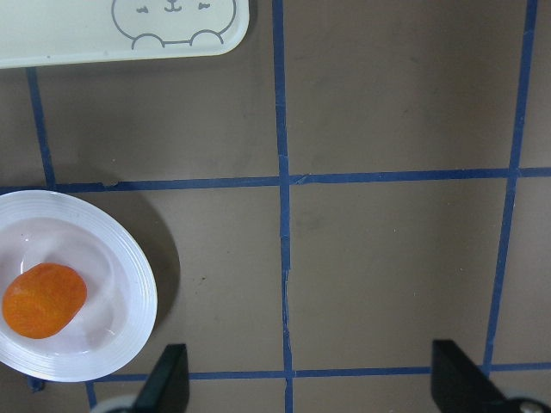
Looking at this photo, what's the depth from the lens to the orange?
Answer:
38.2 cm
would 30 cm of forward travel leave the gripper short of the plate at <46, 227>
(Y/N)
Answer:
N
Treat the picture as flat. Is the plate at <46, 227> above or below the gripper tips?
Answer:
above
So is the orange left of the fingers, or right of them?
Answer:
left
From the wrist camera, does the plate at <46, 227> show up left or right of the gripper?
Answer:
left
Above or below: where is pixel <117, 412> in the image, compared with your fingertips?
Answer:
below
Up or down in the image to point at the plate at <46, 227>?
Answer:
up
